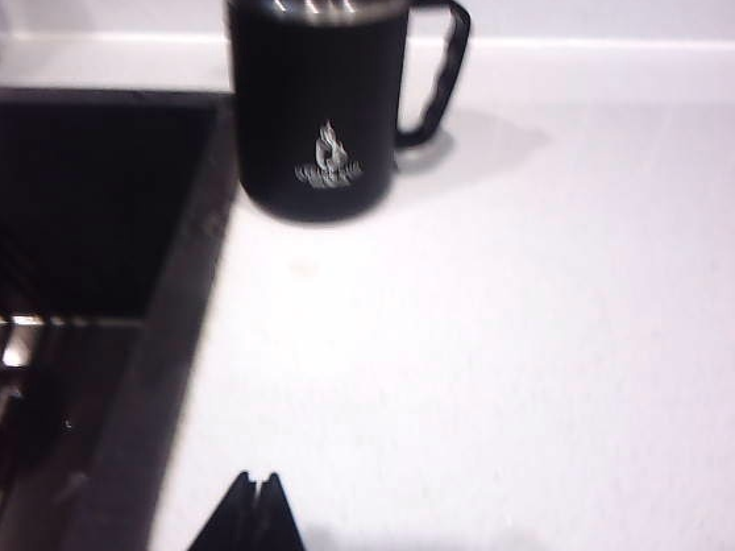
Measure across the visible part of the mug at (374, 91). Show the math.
Actual size ≈ 11.2 cm
Edges: (235, 91), (452, 91)
Size in the image = 452 - 235 = 217 px
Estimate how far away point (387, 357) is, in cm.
24.0
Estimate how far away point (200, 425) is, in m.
0.21
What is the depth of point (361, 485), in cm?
19.7
